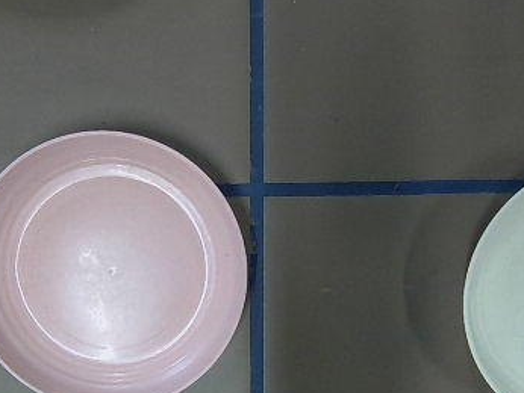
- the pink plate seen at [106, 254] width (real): 203 mm
